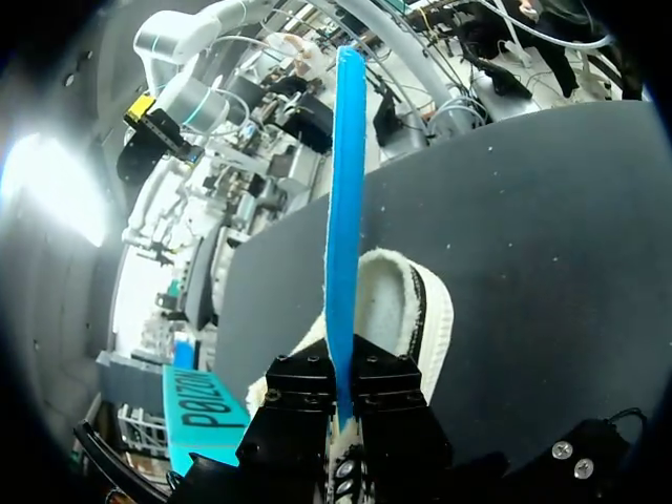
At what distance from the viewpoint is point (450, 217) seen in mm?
165

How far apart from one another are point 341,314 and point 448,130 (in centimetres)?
103.0

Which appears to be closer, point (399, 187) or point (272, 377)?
point (272, 377)

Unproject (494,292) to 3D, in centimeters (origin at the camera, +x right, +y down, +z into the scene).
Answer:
(10.2, 2.3, 12.3)

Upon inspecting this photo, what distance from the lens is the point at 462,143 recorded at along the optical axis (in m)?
0.17

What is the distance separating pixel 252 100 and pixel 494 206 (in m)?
2.15

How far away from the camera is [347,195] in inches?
2.72

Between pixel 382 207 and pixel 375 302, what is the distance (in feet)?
0.39

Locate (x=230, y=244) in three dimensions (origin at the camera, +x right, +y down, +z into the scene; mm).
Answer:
(-668, -83, 1205)

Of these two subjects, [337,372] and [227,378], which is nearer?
[337,372]

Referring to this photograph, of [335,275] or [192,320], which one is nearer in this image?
[335,275]

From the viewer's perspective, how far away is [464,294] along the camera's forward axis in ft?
0.46

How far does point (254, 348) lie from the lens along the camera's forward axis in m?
0.34

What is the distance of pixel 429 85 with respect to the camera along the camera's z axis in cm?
62.2

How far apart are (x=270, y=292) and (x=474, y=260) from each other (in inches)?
12.10

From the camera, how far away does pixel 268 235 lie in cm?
44.2

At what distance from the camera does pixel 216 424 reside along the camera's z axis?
224mm

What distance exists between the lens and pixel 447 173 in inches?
6.98

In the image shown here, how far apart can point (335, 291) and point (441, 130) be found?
3.213ft

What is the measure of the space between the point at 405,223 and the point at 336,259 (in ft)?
0.47

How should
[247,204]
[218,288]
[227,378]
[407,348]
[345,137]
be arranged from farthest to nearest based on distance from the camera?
[247,204] → [218,288] → [227,378] → [407,348] → [345,137]

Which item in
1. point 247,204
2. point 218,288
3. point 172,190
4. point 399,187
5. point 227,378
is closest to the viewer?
point 399,187

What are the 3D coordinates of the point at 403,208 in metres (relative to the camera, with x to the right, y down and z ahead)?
(0.059, -0.048, 0.205)
